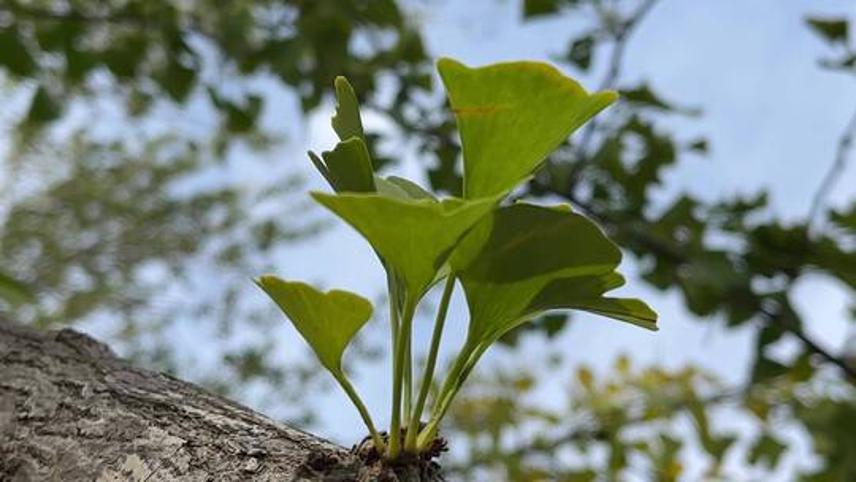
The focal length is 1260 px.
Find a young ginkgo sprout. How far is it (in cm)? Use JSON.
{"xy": [460, 240], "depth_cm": 26.2}
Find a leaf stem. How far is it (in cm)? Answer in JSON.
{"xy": [430, 365], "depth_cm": 27.5}
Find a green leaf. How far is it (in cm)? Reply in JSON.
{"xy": [409, 230], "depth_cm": 25.2}
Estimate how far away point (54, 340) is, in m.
0.360
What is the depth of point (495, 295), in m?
0.283
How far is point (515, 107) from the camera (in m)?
0.268
